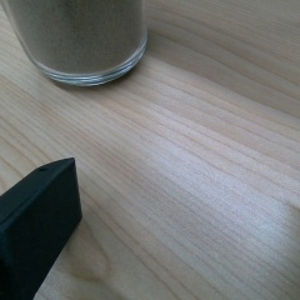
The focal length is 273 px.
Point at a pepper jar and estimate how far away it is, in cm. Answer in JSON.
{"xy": [81, 38], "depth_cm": 14.1}
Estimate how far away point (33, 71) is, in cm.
17.8
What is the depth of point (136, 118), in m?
0.16
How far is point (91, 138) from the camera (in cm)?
14.9
